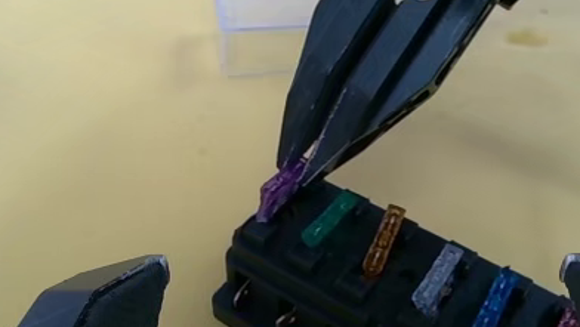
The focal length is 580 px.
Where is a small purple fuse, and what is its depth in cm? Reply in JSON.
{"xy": [283, 185], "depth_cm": 16.2}
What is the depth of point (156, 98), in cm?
23.9
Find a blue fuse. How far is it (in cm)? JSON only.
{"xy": [506, 281], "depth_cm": 14.6}
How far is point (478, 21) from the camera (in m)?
0.140
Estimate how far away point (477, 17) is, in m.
0.138
